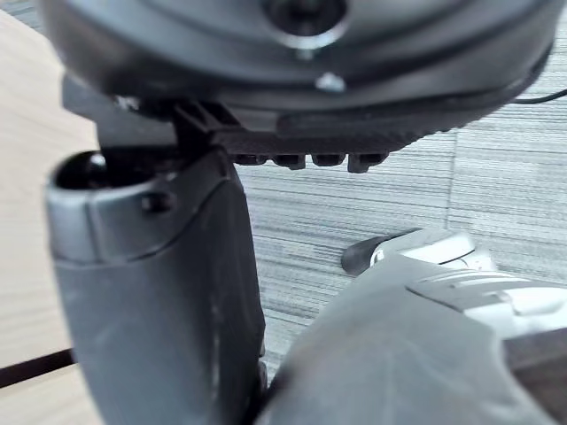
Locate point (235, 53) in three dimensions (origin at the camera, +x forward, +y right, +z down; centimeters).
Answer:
(4.2, -0.8, -2.5)

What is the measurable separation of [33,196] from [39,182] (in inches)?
0.77

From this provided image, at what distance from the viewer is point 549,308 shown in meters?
0.072

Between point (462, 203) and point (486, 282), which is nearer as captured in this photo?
point (486, 282)

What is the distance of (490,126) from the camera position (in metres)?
0.537

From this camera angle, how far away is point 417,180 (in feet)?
1.881

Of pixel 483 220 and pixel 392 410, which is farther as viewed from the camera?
pixel 483 220

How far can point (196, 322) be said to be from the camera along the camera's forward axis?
1.92 inches

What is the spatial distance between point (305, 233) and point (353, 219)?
119 mm

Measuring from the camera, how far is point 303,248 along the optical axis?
0.648 metres

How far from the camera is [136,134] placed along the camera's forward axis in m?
0.049

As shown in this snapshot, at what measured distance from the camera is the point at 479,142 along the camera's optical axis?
0.540m

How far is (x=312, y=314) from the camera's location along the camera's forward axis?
2.062ft

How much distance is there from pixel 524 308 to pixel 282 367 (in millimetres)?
67

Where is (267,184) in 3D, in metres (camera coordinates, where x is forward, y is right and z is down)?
(0.692, -0.054, -0.083)

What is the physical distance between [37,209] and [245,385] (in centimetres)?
45.4

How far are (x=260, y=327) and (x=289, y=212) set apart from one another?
597mm

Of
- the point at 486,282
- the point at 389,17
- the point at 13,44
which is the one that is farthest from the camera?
the point at 13,44

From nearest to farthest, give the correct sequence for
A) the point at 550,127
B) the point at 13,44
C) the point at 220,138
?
the point at 220,138 → the point at 13,44 → the point at 550,127

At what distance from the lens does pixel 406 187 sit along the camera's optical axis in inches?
22.84

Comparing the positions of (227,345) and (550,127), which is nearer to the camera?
(227,345)

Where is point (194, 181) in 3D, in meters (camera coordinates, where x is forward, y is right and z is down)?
(0.048, -0.017, -0.006)

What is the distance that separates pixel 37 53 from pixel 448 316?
50.8 cm
